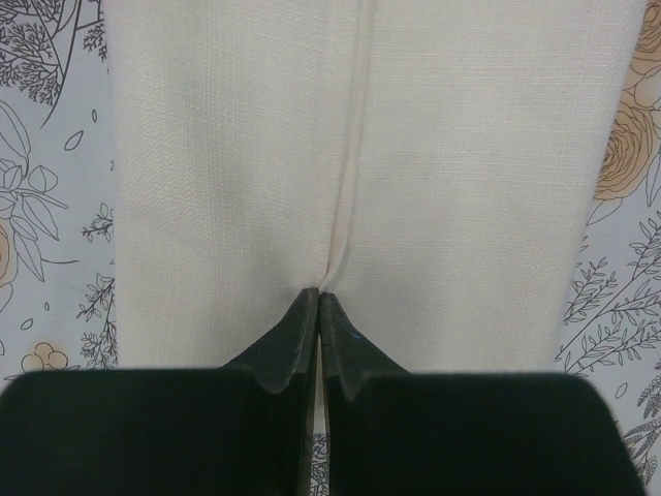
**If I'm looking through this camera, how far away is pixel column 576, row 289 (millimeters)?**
Roughly 162 mm

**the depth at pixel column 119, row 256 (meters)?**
Roughly 0.140 m

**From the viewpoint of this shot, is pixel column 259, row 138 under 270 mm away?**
Yes

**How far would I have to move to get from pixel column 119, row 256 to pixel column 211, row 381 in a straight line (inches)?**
Roughly 4.8 in

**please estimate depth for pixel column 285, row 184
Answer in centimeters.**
Roughly 13.7 cm

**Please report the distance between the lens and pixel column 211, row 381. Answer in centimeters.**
Roughly 3.3 cm

